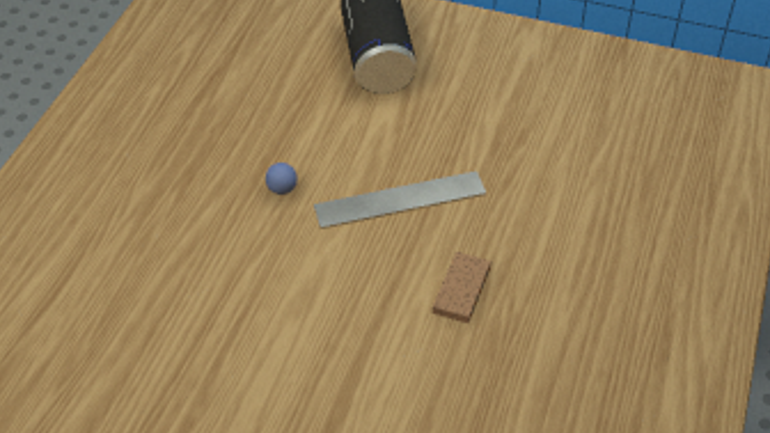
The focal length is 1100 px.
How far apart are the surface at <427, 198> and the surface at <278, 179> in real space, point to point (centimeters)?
14cm
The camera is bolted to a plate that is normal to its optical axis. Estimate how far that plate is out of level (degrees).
41 degrees
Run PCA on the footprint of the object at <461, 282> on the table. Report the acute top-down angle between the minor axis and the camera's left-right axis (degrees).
21 degrees
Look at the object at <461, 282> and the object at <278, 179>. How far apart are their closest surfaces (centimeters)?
17cm
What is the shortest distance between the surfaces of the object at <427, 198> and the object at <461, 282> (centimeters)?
7cm
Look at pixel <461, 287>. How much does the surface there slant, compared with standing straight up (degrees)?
90 degrees
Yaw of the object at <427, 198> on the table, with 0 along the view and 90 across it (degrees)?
76 degrees
